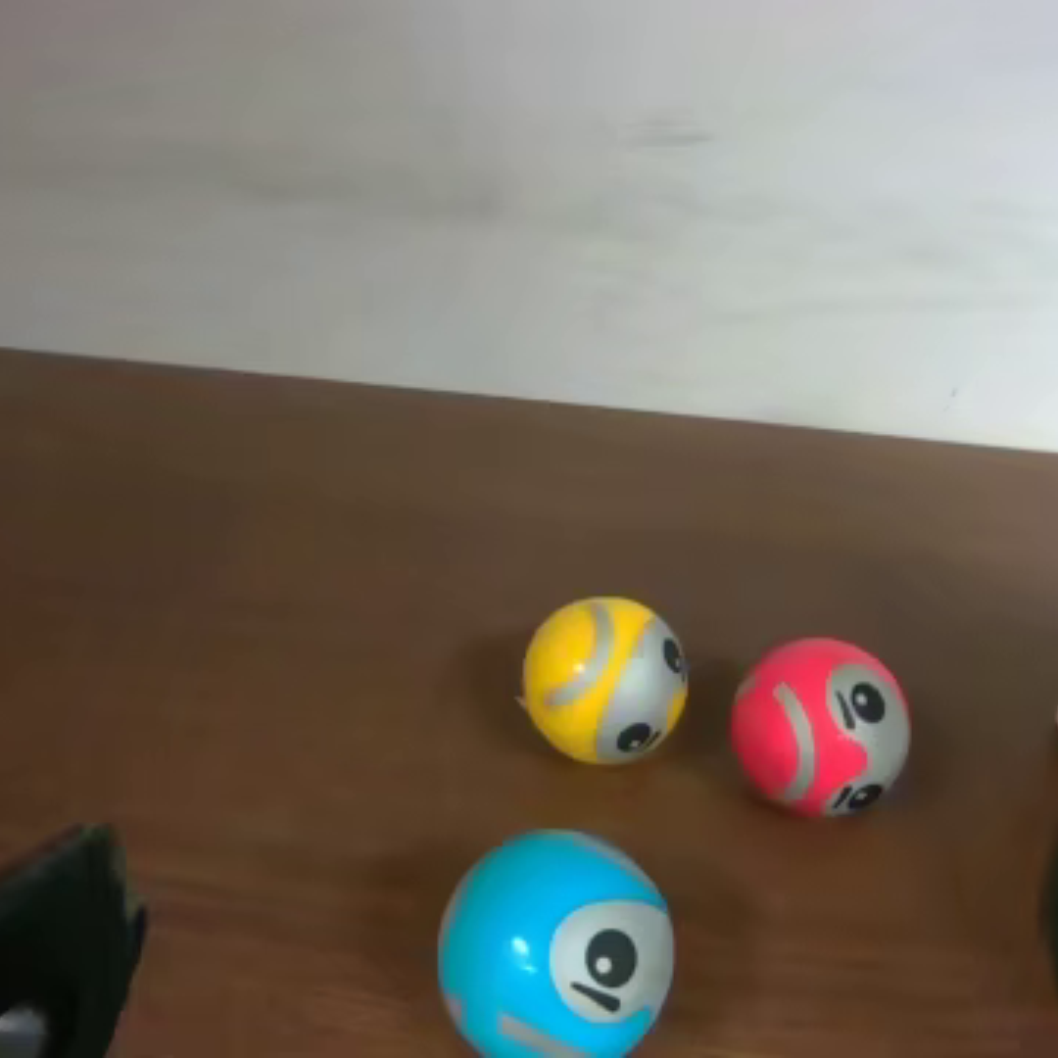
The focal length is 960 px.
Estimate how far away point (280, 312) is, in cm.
65.2
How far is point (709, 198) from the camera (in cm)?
58.1
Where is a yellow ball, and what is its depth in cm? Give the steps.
Location: (606, 665)
Edges: (605, 598), (605, 762)
Apparent size = 762 - 598 = 164 px
True size: about 5.7 cm
Distance from the camera = focal length * true size / apparent size = 960 * 5.7 / 164 = 33.4 cm
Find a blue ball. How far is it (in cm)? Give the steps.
Location: (553, 927)
Edges: (442, 941), (672, 947)
Apparent size = sqrt((672 - 442)^2 + (947 - 941)^2) = 230 px
True size: about 5.5 cm
Distance from the camera = focal length * true size / apparent size = 960 * 5.5 / 230 = 23.0 cm
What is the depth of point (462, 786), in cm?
33.8
